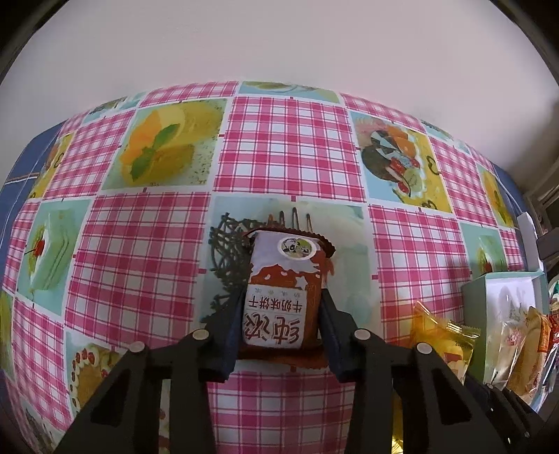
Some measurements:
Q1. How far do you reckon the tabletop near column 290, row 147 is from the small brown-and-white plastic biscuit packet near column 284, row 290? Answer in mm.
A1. They're about 128 millimeters apart.

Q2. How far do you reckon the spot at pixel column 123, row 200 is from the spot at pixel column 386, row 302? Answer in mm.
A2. They're about 224 millimeters apart.

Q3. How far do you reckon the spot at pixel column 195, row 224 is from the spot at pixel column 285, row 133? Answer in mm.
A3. They're about 116 millimeters apart.

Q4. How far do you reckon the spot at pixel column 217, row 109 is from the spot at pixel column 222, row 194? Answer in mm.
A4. They're about 107 millimeters apart.

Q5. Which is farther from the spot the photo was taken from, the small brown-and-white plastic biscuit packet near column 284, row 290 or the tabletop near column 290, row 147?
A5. The tabletop, I'd say.

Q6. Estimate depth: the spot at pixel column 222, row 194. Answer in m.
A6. Close to 0.155 meters.

